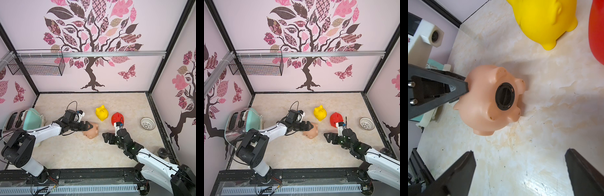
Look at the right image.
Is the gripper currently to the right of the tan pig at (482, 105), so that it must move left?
Yes.
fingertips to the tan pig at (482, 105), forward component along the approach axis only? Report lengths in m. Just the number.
0.073
